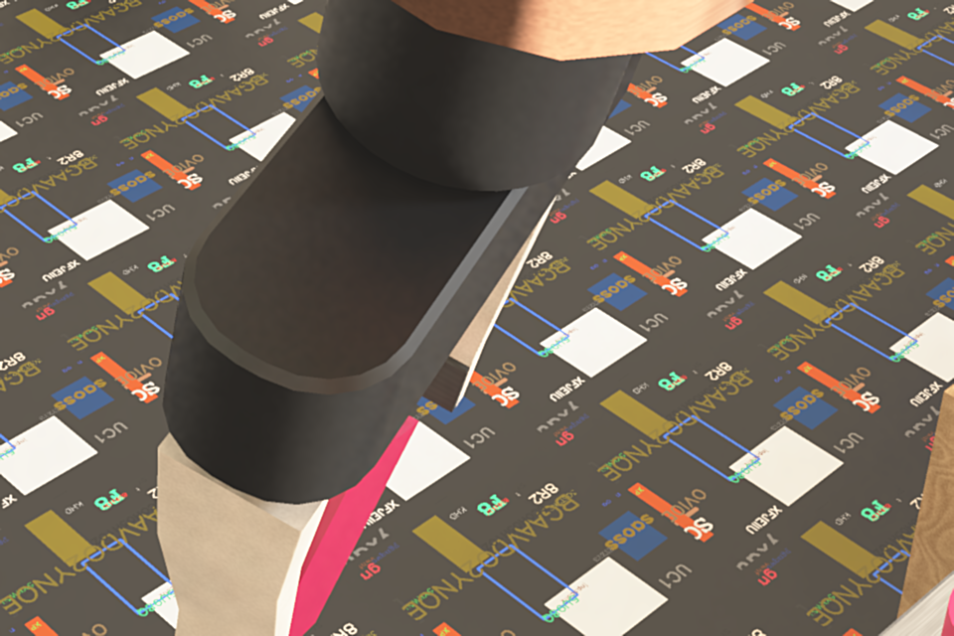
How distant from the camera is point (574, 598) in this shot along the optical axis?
1909mm

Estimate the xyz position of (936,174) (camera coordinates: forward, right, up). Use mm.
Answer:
(2448, 560, 175)

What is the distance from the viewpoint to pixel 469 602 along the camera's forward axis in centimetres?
190.5

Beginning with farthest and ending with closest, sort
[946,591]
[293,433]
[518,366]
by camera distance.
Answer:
[518,366] > [946,591] > [293,433]

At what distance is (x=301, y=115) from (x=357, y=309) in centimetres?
4.3

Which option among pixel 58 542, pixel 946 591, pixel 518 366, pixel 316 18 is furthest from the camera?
pixel 316 18

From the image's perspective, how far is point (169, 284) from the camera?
227.2 cm

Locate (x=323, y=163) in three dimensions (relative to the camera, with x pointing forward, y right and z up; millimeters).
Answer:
(344, -26, 26)

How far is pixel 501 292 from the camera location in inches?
18.75

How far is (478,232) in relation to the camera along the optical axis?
1.123 feet

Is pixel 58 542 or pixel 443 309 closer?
pixel 443 309

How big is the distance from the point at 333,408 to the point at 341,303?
0.058 feet

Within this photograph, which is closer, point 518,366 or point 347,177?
point 347,177

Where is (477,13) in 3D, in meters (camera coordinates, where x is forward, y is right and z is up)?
(0.290, 0.000, 0.044)

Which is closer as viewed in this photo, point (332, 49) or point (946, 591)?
point (332, 49)

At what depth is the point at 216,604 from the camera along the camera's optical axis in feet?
1.34

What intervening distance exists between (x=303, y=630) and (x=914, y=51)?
7.486ft

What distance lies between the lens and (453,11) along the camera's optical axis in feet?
0.95

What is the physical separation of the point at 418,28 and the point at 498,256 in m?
0.06

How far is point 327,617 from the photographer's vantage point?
6.197 ft

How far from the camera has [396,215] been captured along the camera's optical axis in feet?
1.12

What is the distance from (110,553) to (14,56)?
3.051 ft

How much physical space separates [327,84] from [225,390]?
58 mm
